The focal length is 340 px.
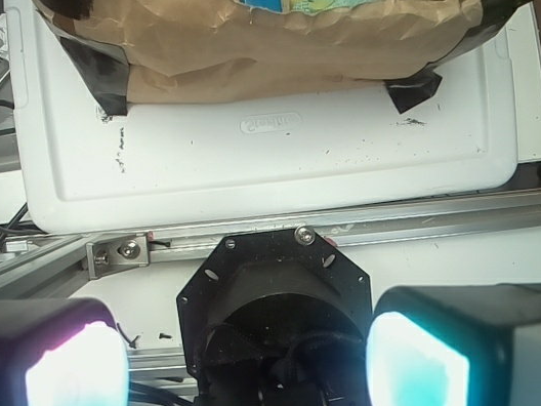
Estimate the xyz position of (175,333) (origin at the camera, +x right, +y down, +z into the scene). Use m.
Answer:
(-0.080, 0.112, 0.281)

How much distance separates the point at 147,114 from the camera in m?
0.260

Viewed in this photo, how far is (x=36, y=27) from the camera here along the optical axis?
249mm

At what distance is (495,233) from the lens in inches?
11.78

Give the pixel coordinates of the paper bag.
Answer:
(260, 48)

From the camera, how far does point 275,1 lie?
0.252 m

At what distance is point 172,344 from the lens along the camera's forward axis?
28.2cm

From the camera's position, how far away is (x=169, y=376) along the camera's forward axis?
0.280 m

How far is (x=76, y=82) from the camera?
0.255 meters

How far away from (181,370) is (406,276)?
0.206 metres

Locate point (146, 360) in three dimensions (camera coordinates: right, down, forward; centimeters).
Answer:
(-10.6, 13.6, 27.8)

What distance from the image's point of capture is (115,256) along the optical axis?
10.36 inches
